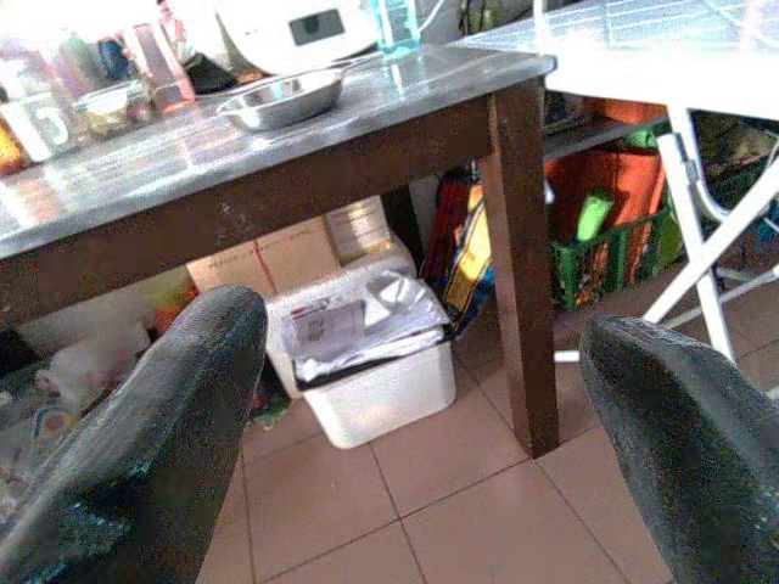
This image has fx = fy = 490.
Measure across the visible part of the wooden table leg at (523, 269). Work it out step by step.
Physical span ≈ 8.0 cm
Opposite edges: (494, 271), (549, 268)
Span in the image = √((549 − 494)² + (271 − 268)²) = 55 px
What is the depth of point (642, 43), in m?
0.470
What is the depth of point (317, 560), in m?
0.899
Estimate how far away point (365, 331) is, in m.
0.977
